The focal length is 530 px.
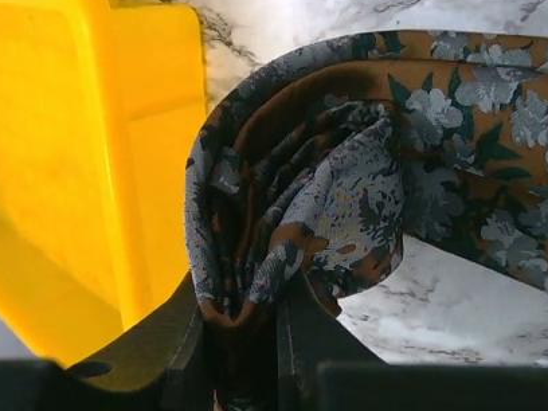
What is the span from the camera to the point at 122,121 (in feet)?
0.639

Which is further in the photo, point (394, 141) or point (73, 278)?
point (73, 278)

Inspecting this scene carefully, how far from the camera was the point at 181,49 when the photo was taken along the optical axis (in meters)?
0.220

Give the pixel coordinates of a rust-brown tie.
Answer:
[473,129]

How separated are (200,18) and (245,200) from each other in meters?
0.129

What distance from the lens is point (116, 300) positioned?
1.273 ft

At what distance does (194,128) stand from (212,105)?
0.049ft

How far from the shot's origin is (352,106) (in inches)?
6.01

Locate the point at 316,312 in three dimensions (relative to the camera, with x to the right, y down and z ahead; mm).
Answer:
(8, 21, 102)

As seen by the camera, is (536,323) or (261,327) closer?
(261,327)

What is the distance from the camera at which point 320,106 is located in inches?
5.99

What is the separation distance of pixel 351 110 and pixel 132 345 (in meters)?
0.095

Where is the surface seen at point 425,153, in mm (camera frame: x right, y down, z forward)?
(45, -16, 158)

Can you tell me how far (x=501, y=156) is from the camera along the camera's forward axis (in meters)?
0.143

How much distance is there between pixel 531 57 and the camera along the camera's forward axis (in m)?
0.133

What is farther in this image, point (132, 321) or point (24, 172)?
point (24, 172)

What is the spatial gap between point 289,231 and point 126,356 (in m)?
0.050

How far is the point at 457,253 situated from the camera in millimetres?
169
